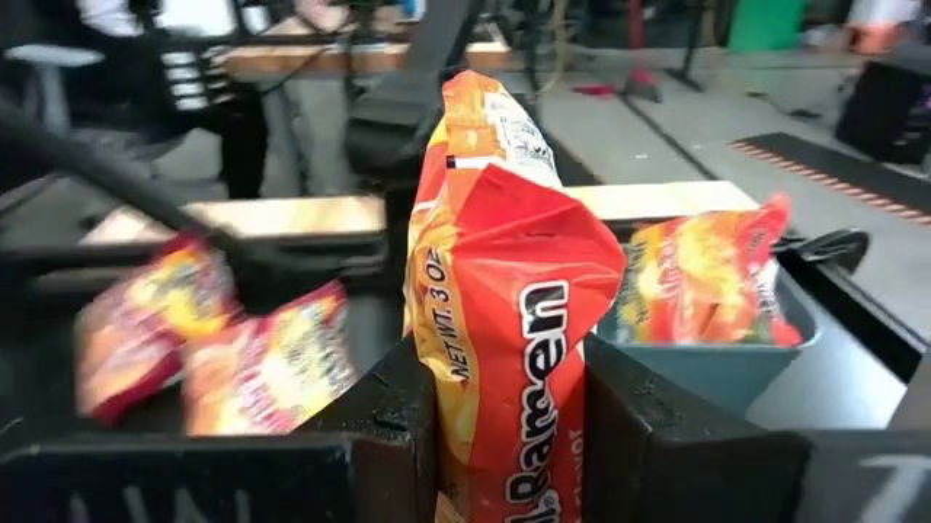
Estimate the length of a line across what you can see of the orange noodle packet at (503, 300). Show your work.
Real size: about 3.3 cm
Edge pixels: (406, 292), (607, 309)
Size in the image = sqrt((607 - 406)^2 + (309 - 292)^2) = 202 px
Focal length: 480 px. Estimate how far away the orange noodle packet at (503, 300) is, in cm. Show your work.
Depth = focal length * real size / size in the image = 480 * 3.3 / 202 = 7.8 cm
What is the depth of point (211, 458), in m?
0.035
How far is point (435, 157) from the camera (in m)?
0.086
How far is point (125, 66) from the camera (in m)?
1.545
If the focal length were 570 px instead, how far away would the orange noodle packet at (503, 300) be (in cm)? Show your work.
Depth = focal length * real size / size in the image = 570 * 3.3 / 202 = 9.3 cm
